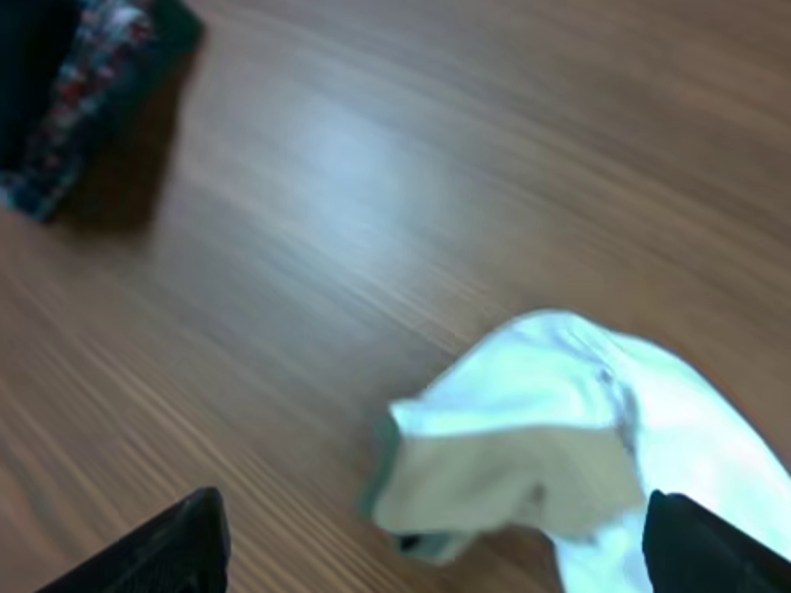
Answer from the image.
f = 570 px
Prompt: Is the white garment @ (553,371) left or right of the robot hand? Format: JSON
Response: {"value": "right"}

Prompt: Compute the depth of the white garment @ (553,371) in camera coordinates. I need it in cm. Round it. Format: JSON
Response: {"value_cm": 30}

